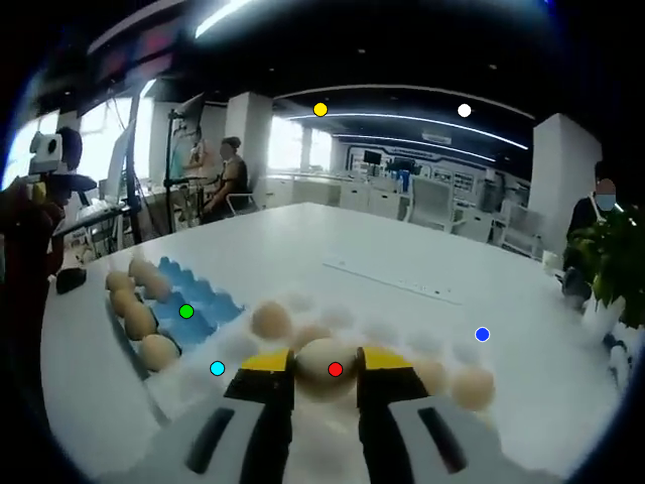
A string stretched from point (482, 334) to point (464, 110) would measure 458.2 cm.
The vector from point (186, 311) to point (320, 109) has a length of 552.1 cm.
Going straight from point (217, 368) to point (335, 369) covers 11.7 cm.
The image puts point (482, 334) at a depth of 23.7 cm.
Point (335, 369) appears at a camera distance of 9.5 cm.
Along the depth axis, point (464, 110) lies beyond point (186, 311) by 262.3 cm.
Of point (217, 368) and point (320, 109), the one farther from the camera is point (320, 109).
